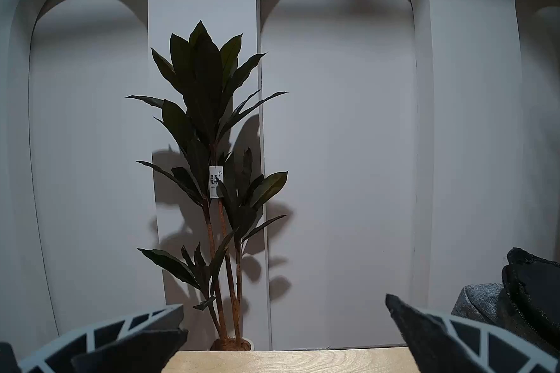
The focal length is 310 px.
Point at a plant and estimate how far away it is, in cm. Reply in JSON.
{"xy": [204, 73], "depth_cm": 101.6}
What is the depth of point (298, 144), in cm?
155.5
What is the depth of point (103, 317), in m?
1.661
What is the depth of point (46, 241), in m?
1.575
